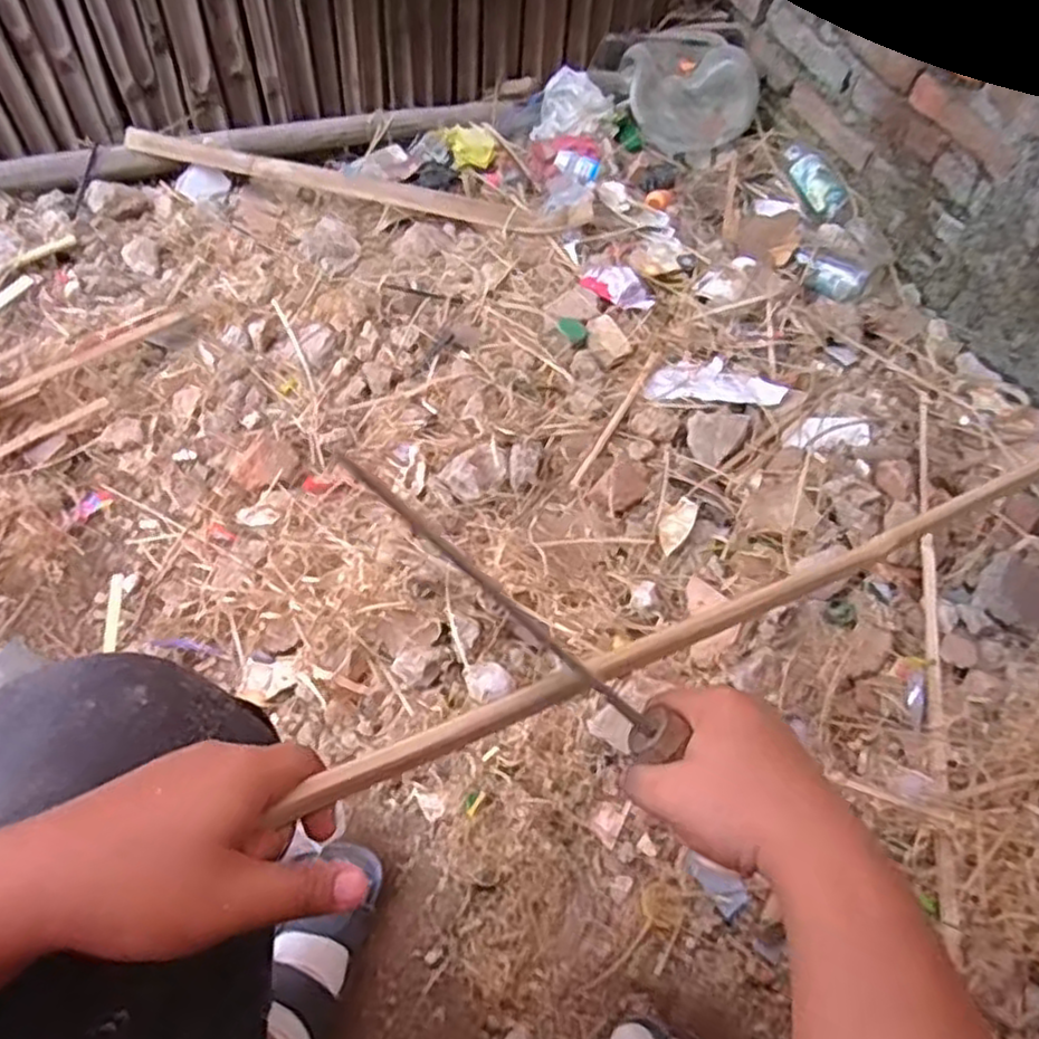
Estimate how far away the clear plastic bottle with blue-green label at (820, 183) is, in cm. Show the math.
Edge pixels: (794, 144), (839, 220)
Physical size ≈ 14.5 cm
Size in the image = √((839 − 794)² + (220 − 144)²) = 88 px
Focal length ≈ 780 px
Distance = focal length × physical size ÷ size in the image = 780 × 14.5 ÷ 88 = 128.5 cm
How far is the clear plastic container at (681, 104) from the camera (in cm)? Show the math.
Edge pixels: (628, 97), (760, 97)
Physical size ≈ 23.3 cm
Size in the image = 760 − 628 = 132 px
Distance = focal length × physical size ÷ size in the image = 780 × 23.3 ÷ 132 = 137.7 cm
